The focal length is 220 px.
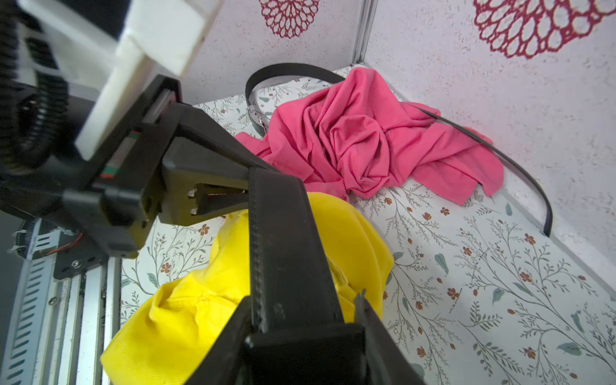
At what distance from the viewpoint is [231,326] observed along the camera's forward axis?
0.074 meters

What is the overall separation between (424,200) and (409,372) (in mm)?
435

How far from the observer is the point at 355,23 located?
27.29 inches

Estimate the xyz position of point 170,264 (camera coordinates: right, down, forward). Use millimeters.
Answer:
(-225, 117, 358)

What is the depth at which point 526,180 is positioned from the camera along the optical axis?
43.3cm

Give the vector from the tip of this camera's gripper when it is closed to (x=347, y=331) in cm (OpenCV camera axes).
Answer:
(1.4, -0.5, -2.1)

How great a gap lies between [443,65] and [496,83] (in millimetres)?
125

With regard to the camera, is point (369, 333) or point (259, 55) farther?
point (259, 55)

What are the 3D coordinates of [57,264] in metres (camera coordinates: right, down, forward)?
(-0.398, 0.114, 0.344)

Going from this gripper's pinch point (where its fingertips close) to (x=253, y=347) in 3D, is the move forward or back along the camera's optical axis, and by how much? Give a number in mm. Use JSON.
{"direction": "back", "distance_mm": 30}

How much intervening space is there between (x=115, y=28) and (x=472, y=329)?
1.522ft

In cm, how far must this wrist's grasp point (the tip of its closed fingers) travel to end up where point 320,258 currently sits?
2.3

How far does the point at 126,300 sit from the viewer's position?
0.328 meters

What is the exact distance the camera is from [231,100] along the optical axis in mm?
595

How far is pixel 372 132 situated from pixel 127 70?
424mm

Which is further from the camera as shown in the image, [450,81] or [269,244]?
[450,81]

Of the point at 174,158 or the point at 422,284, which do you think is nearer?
the point at 174,158

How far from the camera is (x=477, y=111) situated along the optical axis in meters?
0.482

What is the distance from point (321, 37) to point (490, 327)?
0.763 meters

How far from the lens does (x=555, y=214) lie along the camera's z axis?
416 mm

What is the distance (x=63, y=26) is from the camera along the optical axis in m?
0.067

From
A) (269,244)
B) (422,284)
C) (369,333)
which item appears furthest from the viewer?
(422,284)

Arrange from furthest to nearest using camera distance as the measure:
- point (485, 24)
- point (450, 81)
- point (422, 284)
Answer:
point (450, 81), point (485, 24), point (422, 284)

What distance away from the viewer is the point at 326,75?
0.640 metres

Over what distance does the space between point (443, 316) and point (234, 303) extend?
326mm

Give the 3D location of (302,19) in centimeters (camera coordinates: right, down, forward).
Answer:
(-0.9, -45.0, 61.6)

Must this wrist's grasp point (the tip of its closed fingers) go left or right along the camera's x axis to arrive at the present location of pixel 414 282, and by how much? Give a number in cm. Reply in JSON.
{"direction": "right", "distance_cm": 17.7}
